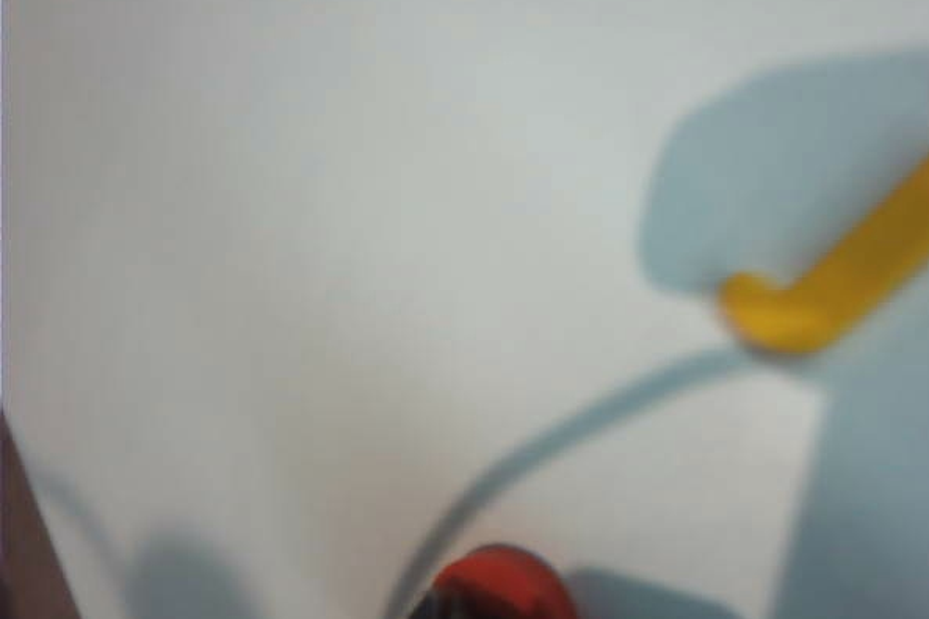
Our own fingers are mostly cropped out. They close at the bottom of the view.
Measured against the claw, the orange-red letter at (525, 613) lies right.
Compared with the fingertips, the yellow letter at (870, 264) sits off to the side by 4.5 cm to the right.
